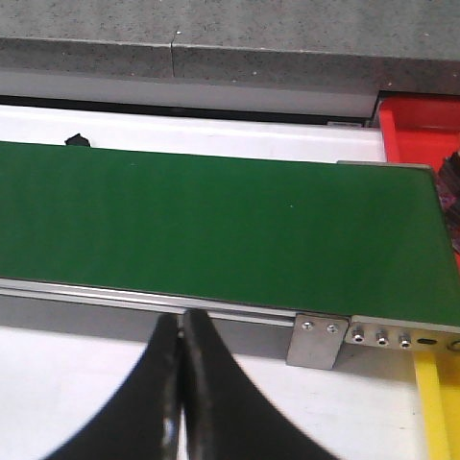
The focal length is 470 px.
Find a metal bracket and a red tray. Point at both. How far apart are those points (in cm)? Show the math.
Metal bracket: at (317, 336), depth ≈ 31.4 cm
Red tray: at (420, 127), depth ≈ 51.8 cm
Gap across the image ≈ 24.6 cm
Depth gap = 51.8 − 31.4 = 20.4 cm
Total distance = √(gap across the image² + depth gap²) = √(24.6² + 20.4²) = 32.0 cm
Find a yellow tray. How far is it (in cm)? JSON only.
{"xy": [456, 402], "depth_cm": 32.3}
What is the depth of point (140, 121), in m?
0.57
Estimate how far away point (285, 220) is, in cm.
35.6
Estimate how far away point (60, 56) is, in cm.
52.7
